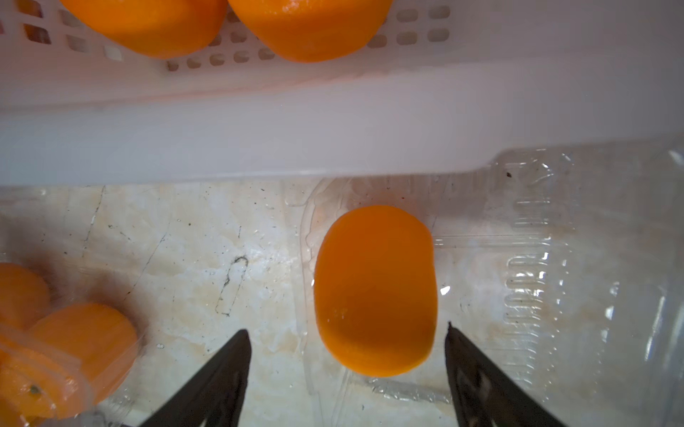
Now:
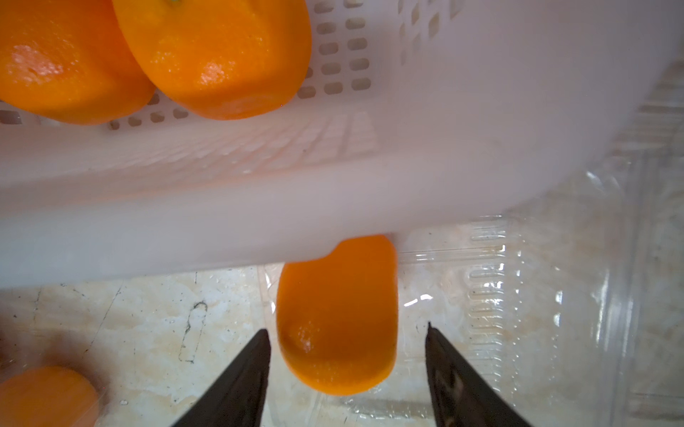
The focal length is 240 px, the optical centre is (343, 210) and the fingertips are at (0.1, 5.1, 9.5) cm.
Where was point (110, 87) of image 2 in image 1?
[185, 14]
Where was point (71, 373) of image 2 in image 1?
[114, 312]
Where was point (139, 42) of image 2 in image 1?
out of view
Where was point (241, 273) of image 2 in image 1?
[284, 231]
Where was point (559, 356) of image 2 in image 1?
[609, 350]
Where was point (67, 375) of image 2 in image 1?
[110, 314]
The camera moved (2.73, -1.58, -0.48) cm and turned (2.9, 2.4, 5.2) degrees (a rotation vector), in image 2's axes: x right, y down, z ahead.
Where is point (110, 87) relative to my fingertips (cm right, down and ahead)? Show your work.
Match in image 1: (185, 14)
Lens distortion: small
Without the rotation = (185, 14) rotated by (-2.9, -2.4, -5.2) degrees = (160, 43)
Disparity in x = 160 - 110 = 50 px
Pixels from centre = 160 - 343 = -183 px
Depth = (focal length * move right - pixels from centre * move ahead) / disparity = (240 * 2.73 - (-183) * (-0.48)) / 50 = (655.2 - 87.84) / 50 = 567.36 / 50 = 11.3 cm
Right of the camera ≈ -11.0 cm
Down from the camera ≈ -5.4 cm
Offset = (right, down, depth) - fingertips = (-11.0, -5.4, 11.3) - (0.1, 5.1, 9.5) = (-11.1, -10.5, 1.8) cm
Between the fingers? no
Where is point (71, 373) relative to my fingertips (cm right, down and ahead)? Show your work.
Match in image 1: (114, 312)
Lens distortion: small
Without the rotation = (114, 312) rotated by (-2.9, -2.4, -5.2) degrees = (99, 354)
Disparity in x = 99 - 71 = 28 px
Pixels from centre = 99 - 343 = -244 px
Depth = (focal length * move right - pixels from centre * move ahead) / disparity = (240 * 2.73 - (-244) * (-0.48)) / 28 = (655.2 - 117.12) / 28 = 538.08 / 28 = 19.2 cm
Right of the camera ≈ -21.9 cm
Down from the camera ≈ 12.2 cm
Offset = (right, down, depth) - fingertips = (-21.9, 12.2, 19.2) - (0.1, 5.1, 9.5) = (-22.0, 7.1, 9.7) cm
Between the fingers? no
